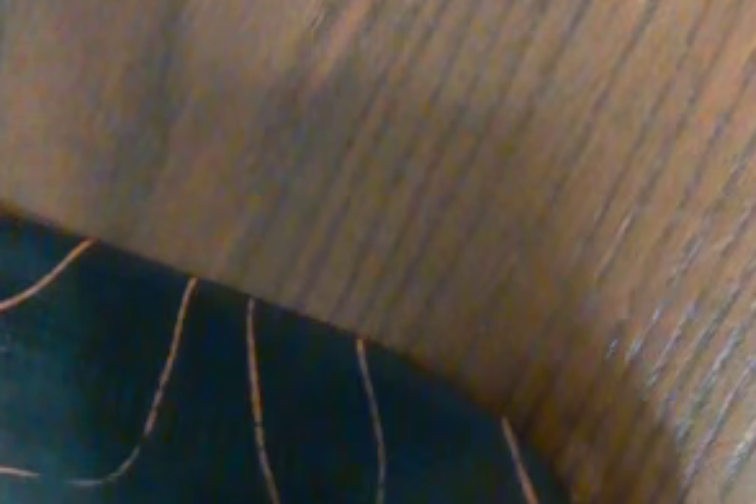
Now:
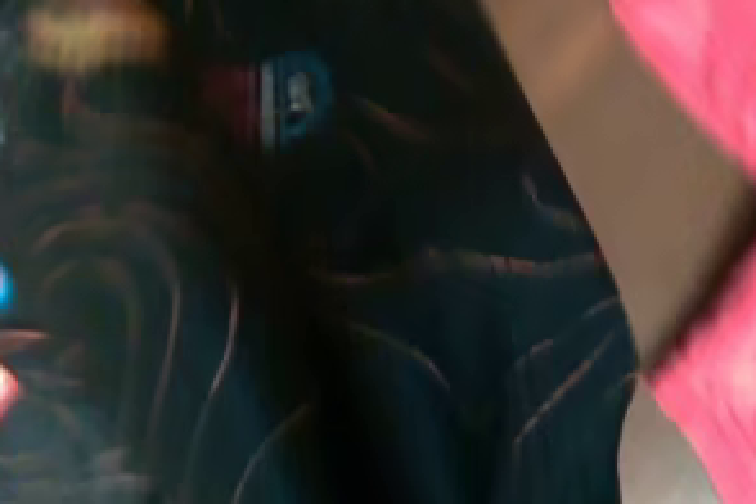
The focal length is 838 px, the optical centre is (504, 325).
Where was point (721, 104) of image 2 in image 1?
out of view
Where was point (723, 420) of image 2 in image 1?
out of view
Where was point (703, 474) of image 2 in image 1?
out of view
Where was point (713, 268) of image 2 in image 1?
out of view
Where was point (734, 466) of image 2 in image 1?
out of view
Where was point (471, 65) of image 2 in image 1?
out of view
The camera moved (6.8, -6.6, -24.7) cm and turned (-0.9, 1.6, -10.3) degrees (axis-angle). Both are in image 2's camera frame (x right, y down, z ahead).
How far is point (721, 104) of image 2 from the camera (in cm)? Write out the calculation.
In image 1: out of view, so can't triangulate
Depth ≈ 31.7 cm
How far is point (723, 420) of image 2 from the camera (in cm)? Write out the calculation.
In image 1: out of view, so can't triangulate
Depth ≈ 32.6 cm
